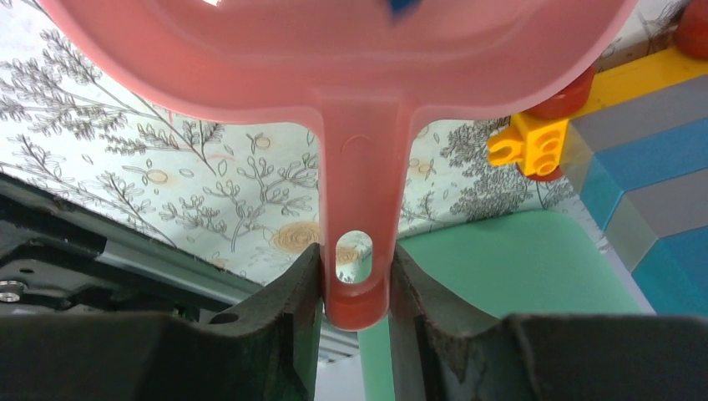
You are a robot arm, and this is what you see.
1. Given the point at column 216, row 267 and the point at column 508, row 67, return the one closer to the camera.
The point at column 508, row 67 is closer to the camera.
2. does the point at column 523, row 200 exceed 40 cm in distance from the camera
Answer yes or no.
no
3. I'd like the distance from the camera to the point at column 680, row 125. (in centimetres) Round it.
Maybe 13 cm.
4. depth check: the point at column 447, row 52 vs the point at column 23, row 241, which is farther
That's the point at column 23, row 241.
